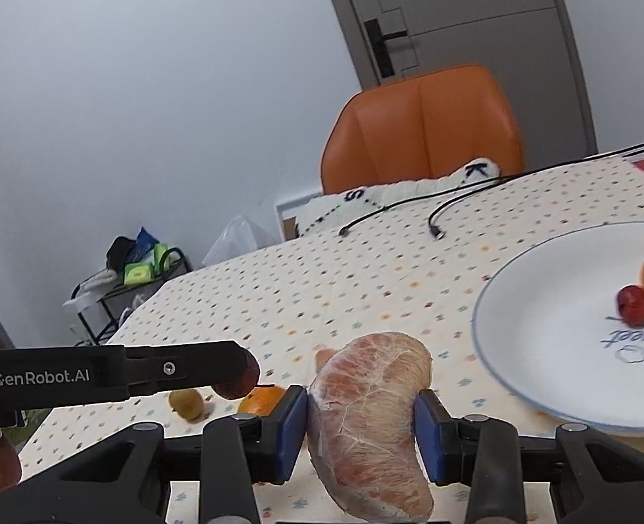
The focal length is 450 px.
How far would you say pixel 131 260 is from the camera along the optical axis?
1.981 meters

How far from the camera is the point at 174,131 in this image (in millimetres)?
1854

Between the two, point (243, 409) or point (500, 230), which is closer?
point (243, 409)

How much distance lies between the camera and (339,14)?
1.569 metres

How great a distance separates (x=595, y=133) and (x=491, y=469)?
192.4 centimetres

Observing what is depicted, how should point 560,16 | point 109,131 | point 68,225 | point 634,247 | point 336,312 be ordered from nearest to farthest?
point 634,247 → point 336,312 → point 560,16 → point 109,131 → point 68,225

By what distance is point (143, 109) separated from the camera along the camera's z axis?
182.8 cm

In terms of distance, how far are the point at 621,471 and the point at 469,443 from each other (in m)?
0.035

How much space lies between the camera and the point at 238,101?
69.75 inches

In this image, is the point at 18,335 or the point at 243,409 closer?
the point at 243,409

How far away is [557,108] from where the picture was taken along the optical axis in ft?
5.174

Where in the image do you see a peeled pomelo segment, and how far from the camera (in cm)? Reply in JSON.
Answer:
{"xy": [372, 428], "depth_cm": 11.8}

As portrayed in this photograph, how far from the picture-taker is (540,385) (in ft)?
0.741

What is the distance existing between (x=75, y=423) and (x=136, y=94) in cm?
176.7

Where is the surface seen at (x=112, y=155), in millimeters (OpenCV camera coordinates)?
(-983, -503, 1929)

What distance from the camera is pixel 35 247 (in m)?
2.201

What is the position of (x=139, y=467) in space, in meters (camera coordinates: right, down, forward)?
(-0.034, 0.036, 0.072)

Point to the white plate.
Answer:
[521,367]

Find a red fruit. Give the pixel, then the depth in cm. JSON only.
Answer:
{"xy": [635, 303], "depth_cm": 22.9}

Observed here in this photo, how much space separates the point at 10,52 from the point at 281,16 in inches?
58.08
